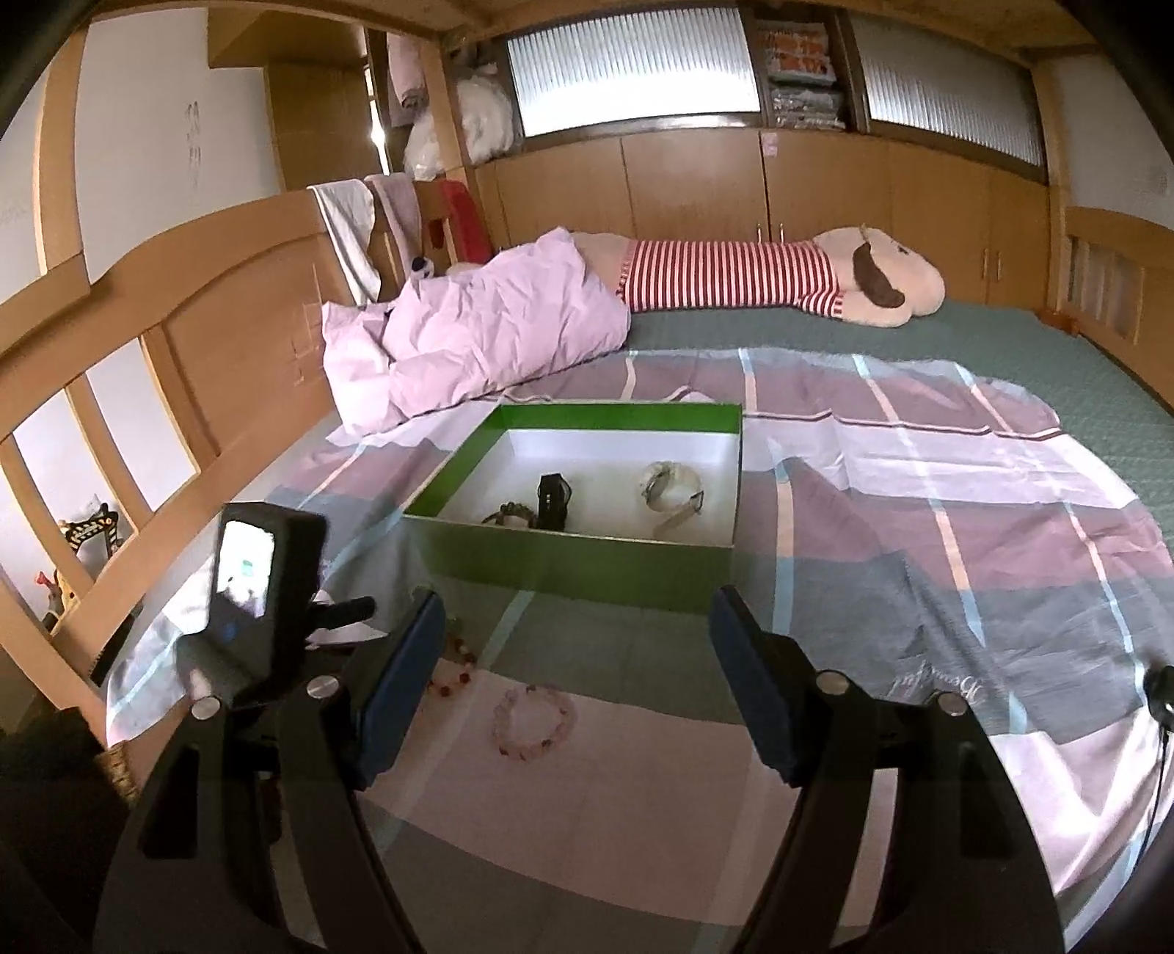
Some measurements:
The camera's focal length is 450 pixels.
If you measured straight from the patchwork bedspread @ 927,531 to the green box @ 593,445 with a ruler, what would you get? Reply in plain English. About 0.362 metres.
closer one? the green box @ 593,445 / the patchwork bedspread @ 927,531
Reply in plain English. The patchwork bedspread is closest.
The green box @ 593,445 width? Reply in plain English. Probably around 0.287 metres.
